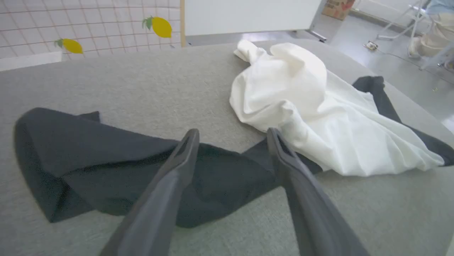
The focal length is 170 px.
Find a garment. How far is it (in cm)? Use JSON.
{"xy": [325, 132], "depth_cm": 19.6}
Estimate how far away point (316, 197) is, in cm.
6.3
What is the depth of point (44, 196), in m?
0.127
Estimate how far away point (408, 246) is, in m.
0.172
